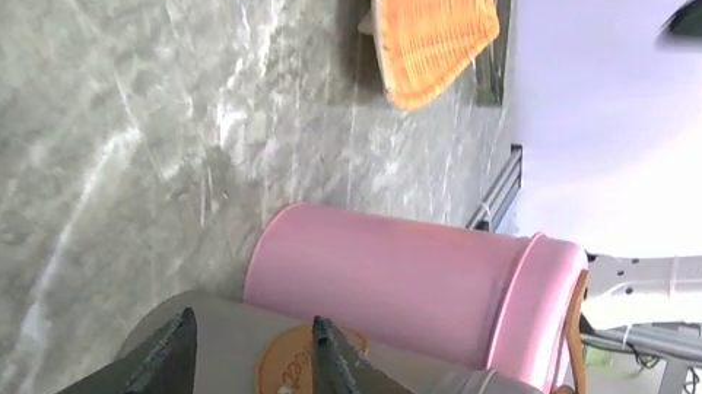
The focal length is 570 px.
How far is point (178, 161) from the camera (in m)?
0.268
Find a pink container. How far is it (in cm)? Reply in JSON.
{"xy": [473, 299], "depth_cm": 26.1}
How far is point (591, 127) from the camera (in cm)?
78.7
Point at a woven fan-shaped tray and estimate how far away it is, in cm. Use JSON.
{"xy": [434, 12], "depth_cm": 45.5}
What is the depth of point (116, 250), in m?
0.246
